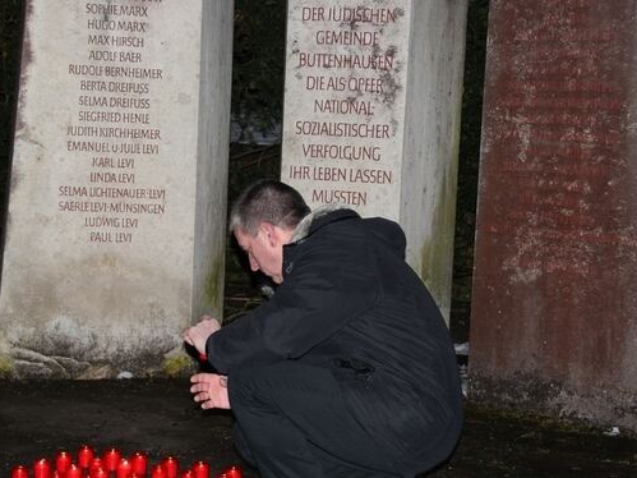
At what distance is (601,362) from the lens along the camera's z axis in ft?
20.6

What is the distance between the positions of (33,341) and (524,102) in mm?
3133

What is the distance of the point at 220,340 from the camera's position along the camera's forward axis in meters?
4.16

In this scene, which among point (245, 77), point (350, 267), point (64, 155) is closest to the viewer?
point (350, 267)

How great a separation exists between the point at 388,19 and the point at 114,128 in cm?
170

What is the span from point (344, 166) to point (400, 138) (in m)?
0.35

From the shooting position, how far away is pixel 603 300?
6240 mm

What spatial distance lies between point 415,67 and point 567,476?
2.55m

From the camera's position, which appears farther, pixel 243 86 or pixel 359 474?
pixel 243 86

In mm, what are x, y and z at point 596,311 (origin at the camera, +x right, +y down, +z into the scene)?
(1371, 355, 6267)

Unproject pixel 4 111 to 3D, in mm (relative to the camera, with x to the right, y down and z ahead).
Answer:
(-2260, -914, 9196)

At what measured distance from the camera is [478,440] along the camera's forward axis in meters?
6.16

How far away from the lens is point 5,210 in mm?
7449

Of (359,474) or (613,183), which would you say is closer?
(359,474)

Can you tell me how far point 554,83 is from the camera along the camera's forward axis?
6.35 meters

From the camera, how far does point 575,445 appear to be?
20.0 feet

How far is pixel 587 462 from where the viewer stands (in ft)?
19.1

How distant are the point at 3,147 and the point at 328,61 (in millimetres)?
3213

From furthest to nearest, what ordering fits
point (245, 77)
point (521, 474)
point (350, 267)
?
1. point (245, 77)
2. point (521, 474)
3. point (350, 267)

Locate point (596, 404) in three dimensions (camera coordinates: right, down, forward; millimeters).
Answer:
(1382, 821, 6318)

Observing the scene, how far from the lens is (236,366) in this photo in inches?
163

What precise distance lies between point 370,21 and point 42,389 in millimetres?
2760
